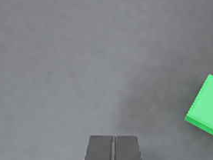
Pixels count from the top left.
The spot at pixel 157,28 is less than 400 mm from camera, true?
Yes
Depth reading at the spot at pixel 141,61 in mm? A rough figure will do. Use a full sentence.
The distance from the camera to the spot at pixel 141,61 comes out to 165 mm.
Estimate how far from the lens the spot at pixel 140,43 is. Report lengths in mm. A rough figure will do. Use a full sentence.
The spot at pixel 140,43 appears at a camera distance of 167 mm.
